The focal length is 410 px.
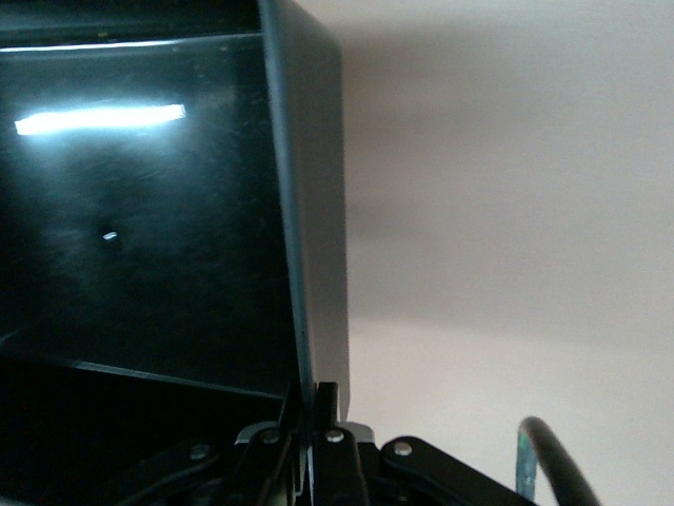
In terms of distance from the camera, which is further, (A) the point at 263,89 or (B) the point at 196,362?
(B) the point at 196,362

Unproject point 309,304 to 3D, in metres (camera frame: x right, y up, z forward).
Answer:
(-0.010, -0.016, 0.135)

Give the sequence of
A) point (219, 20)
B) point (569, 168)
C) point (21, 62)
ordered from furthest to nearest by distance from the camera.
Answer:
point (569, 168), point (21, 62), point (219, 20)

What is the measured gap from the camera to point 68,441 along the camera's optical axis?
9.93 inches

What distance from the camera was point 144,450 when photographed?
24.7 cm

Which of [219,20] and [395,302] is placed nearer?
[219,20]

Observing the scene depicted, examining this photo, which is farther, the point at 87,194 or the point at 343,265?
the point at 87,194

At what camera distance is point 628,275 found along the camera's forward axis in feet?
0.972

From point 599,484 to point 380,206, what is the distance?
1.196ft

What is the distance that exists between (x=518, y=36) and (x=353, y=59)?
0.102 meters

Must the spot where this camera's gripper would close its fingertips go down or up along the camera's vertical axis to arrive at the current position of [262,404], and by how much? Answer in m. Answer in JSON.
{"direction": "down", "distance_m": 0.043}

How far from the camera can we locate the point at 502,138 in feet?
0.891

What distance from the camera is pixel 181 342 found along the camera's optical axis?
0.287 metres

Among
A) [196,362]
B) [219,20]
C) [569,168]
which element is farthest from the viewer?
[196,362]

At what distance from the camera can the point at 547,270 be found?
31.0 cm

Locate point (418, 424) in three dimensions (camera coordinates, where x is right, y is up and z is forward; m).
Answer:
(0.084, -0.179, 0.430)

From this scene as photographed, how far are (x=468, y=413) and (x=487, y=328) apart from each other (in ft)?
0.360

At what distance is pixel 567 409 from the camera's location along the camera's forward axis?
37.0 cm

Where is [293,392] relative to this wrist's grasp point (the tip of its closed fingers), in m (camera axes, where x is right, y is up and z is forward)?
(-0.006, 0.009, -0.015)

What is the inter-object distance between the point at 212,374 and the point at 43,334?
0.451 ft

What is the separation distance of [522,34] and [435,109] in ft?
0.212

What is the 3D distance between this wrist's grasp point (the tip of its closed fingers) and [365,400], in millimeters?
286

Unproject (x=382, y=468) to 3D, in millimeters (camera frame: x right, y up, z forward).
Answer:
(12, -57, 108)

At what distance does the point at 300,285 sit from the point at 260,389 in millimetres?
184

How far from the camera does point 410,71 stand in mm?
266

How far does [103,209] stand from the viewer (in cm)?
25.8

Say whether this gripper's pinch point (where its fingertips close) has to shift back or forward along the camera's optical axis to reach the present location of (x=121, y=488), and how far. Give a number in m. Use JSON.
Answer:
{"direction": "back", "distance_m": 0.069}
